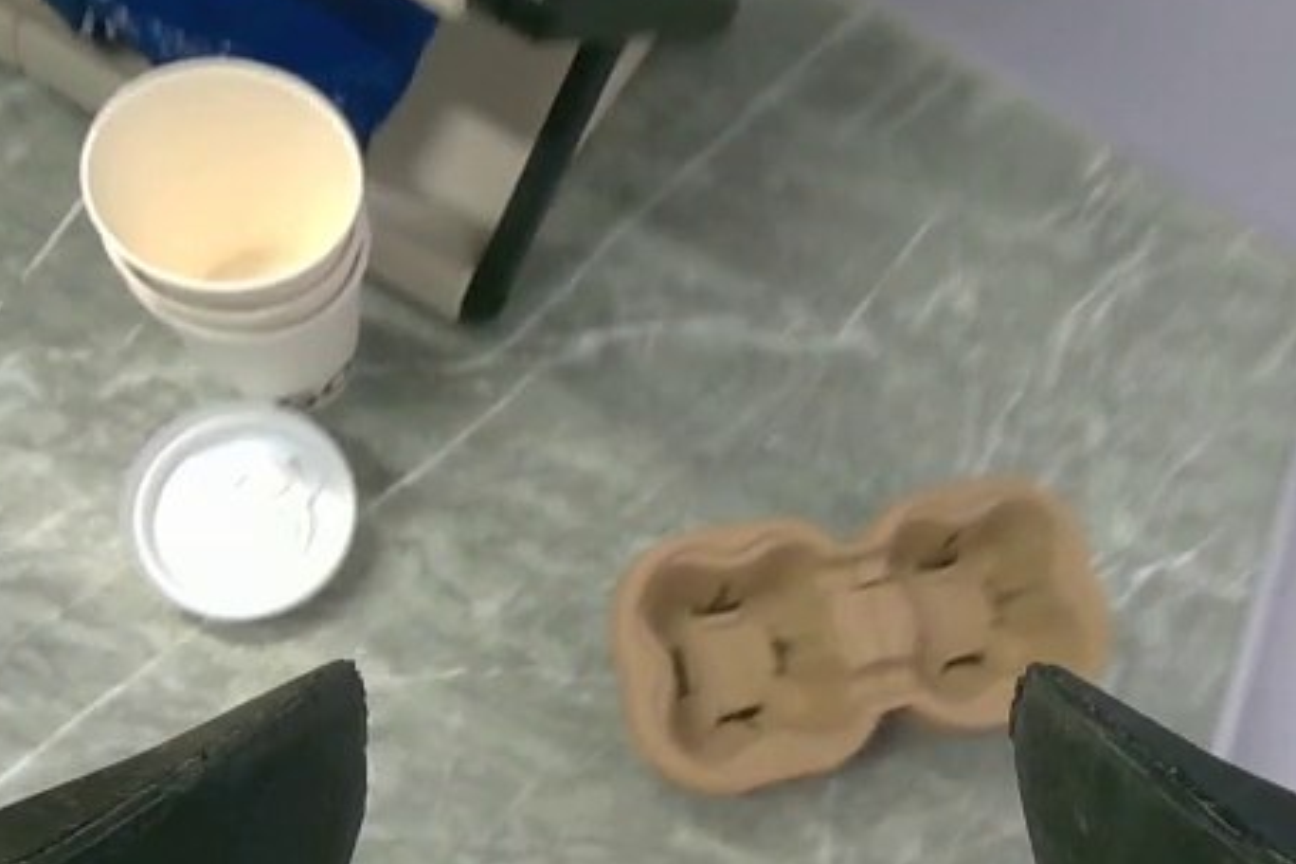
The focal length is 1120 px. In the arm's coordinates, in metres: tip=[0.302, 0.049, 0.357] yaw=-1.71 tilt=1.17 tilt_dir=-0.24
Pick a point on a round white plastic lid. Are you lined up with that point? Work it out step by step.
Round white plastic lid: at (245, 513)
Spot straight below the gripper: (541, 812)
Error right in the image ≈ -0.131 m
Error up in the image ≈ 0.120 m
Image right, in the arm's axes = (cos(yaw), sin(yaw)) = (cos(-1.71), sin(-1.71)) = (-0.139, -0.990)
Image up, in the arm's axes = (-sin(yaw), cos(yaw)) = (0.990, -0.139)
Move = error right × image right + error up × image up = -0.131 × (-0.139, -0.990) + 0.120 × (0.990, -0.139) = (0.137, 0.113) m
Target = tip + move = (0.302, 0.049) + (0.137, 0.113) = (0.439, 0.162) m
Distance to move = √(0.137² + 0.113²) = 0.178 m
Lined up (within 0.02 m)? 0.178 ≥ 0.02, so no
